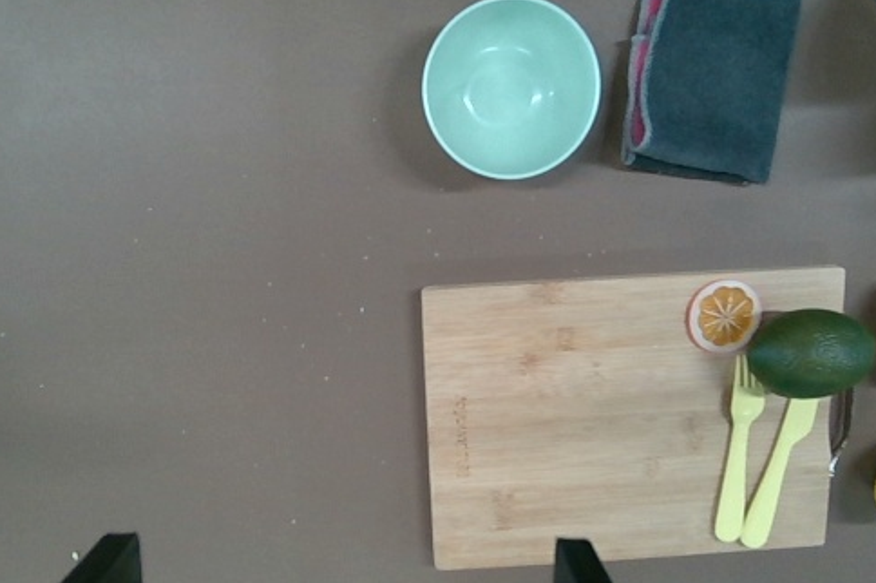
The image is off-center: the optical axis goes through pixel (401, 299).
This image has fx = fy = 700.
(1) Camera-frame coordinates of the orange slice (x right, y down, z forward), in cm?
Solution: 25.0, 1.1, 53.7
